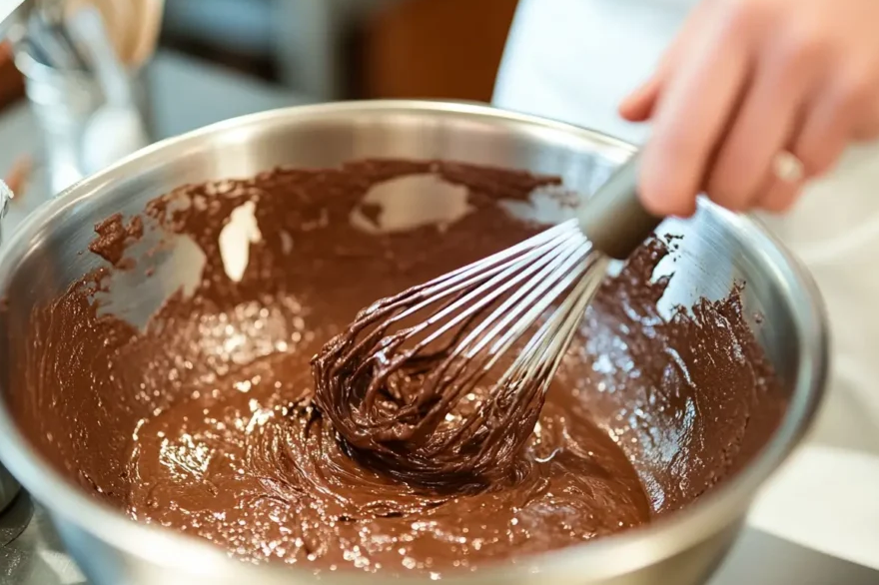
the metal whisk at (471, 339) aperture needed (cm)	7.2
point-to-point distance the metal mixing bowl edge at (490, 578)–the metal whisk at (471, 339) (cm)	17.7
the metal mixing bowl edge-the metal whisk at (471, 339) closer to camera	metal mixing bowl edge
